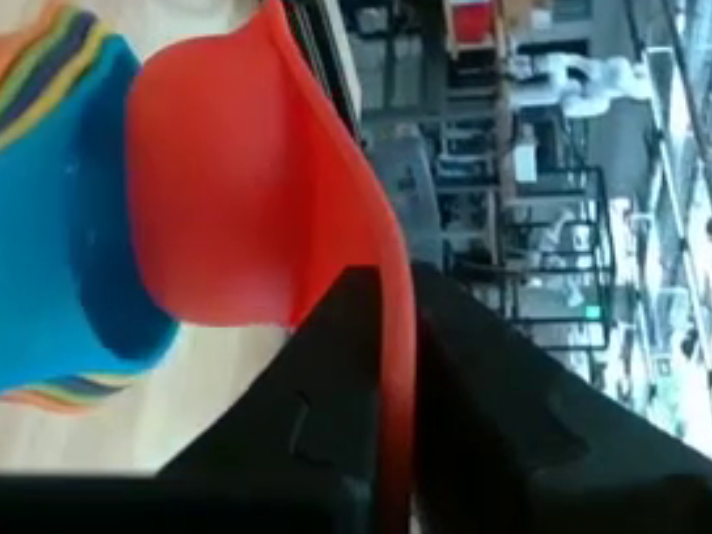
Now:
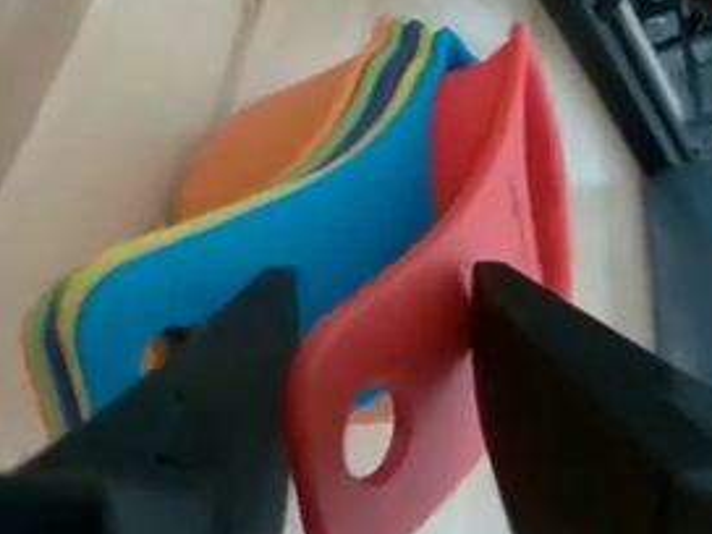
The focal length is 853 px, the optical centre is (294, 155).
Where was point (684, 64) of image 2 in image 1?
[385, 57]
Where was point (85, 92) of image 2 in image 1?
out of view
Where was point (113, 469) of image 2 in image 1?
on the gripper
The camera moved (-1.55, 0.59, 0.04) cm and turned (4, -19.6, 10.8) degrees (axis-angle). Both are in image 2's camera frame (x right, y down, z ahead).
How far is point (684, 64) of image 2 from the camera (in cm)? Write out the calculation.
In image 1: (385, 57)
Lens distortion: small
Without the rotation = (385, 57) rotated by (-4, 19.6, -10.8) degrees = (684, 64)
Shift in x = 684 − 684 = 0 px, too small to triangulate
Depth by eye ≈ 353.1 cm
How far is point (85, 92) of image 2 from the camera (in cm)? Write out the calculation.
In image 1: out of view, so can't triangulate
Depth by eye ≈ 18.0 cm
